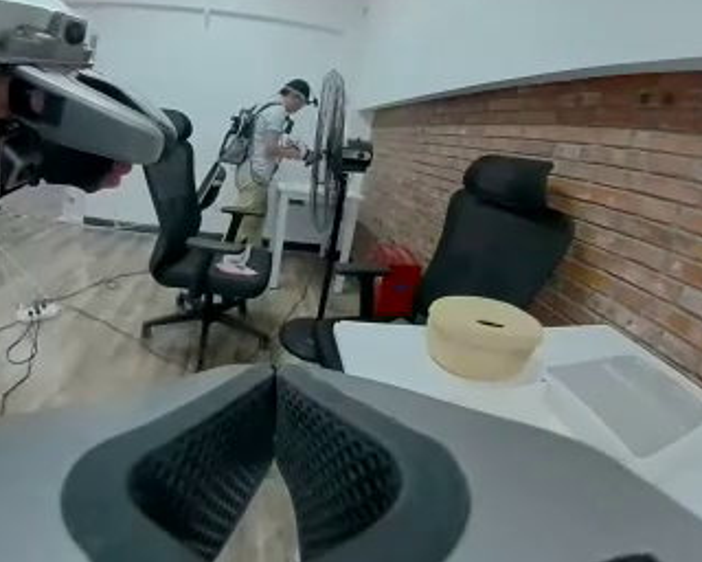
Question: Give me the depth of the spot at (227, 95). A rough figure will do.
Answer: Around 240 centimeters

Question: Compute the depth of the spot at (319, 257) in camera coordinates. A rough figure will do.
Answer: Around 310 centimeters

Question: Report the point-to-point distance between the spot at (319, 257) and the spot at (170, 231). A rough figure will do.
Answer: Around 187 centimeters

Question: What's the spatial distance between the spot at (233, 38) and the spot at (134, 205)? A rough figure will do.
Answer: Around 182 centimeters

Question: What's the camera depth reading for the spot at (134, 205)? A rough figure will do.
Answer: Around 264 centimeters

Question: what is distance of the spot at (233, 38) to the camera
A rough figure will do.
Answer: Around 222 centimeters

